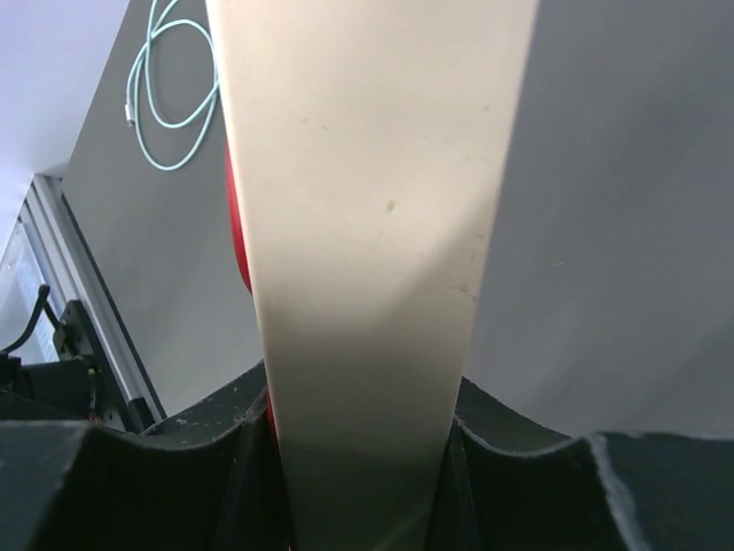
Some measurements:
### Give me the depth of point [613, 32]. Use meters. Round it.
Around 0.20 m.

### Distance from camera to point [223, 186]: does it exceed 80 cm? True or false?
False.

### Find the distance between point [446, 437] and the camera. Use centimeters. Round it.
Around 8 cm.

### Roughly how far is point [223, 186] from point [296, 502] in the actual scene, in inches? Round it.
Around 12 in.

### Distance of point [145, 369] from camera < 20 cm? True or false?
False.

